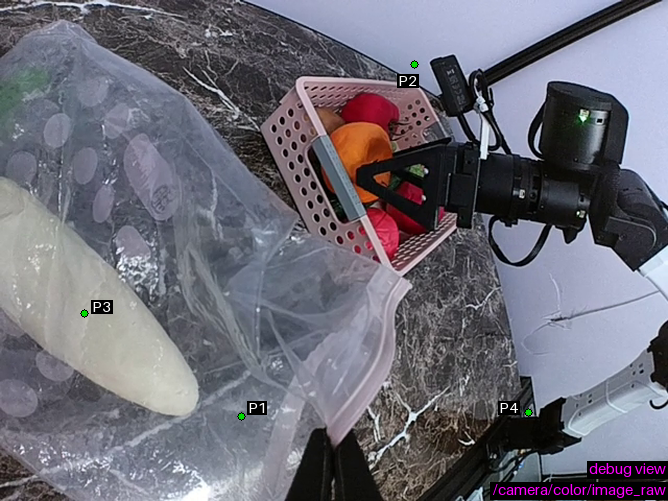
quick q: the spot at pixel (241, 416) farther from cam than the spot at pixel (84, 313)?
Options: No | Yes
Yes

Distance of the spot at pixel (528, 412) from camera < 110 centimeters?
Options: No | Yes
Yes

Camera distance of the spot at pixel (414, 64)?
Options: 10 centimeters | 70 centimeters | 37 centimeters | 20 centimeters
70 centimeters

